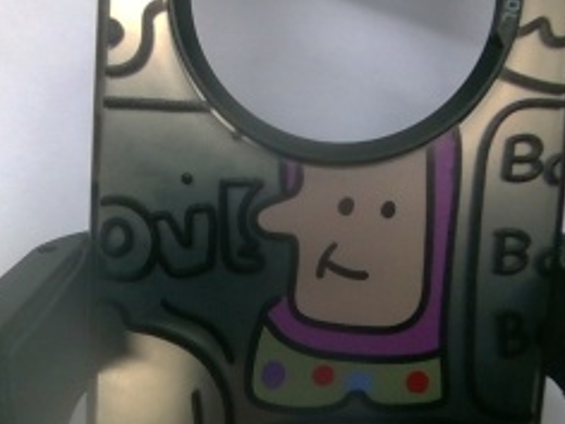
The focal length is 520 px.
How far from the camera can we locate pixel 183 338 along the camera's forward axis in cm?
7.8

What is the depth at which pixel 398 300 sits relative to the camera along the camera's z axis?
0.08m

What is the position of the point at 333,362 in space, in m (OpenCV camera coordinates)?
(0.008, 0.023, 0.078)

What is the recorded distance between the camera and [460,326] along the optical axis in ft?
0.26

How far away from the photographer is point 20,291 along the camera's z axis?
71 mm

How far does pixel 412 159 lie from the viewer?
0.248 ft

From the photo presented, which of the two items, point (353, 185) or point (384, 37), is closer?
point (353, 185)

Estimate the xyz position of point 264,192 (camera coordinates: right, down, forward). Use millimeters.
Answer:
(-3, -3, 76)

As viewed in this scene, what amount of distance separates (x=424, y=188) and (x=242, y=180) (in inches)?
1.03

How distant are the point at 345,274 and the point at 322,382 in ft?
0.06

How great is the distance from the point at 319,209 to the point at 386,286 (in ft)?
0.05

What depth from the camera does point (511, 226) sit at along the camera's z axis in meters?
0.08

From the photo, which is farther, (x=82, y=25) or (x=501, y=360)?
(x=82, y=25)

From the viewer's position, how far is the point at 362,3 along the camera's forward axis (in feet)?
0.41

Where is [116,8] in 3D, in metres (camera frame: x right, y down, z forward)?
(-0.024, -0.029, 0.075)

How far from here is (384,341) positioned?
0.08 meters

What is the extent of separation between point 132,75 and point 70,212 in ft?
0.20

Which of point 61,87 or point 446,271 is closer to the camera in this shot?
point 446,271

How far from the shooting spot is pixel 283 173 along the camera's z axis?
7.5 centimetres
